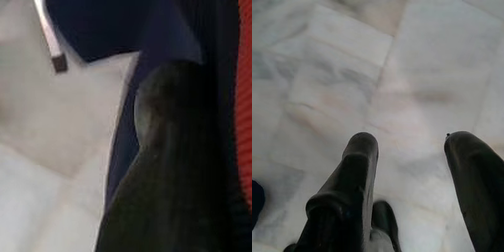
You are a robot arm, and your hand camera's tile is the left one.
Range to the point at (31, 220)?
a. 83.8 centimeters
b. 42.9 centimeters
a
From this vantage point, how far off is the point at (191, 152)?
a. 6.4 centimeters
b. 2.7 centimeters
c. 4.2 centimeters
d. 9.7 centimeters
a
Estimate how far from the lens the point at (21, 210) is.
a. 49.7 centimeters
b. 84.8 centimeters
b
